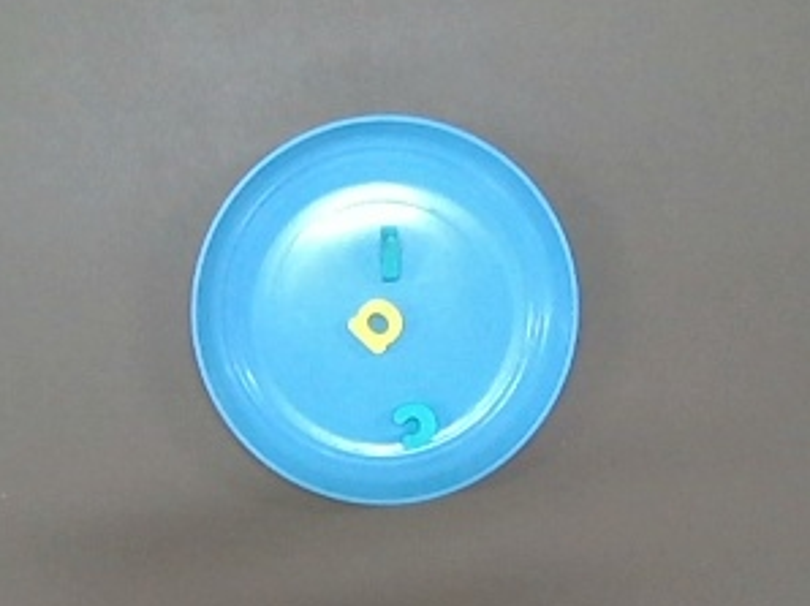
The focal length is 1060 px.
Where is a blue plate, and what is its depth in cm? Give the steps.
Location: (387, 278)
Opposite edges: (385, 118), (385, 504)
Size in pixels = 504 - 118 = 386 px
True size: about 19.6 cm
Depth = focal length * true size / size in pixels = 1060 * 19.6 / 386 = 53.8 cm
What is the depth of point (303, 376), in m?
0.56
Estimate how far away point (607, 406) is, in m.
0.57
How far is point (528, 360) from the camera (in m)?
0.55
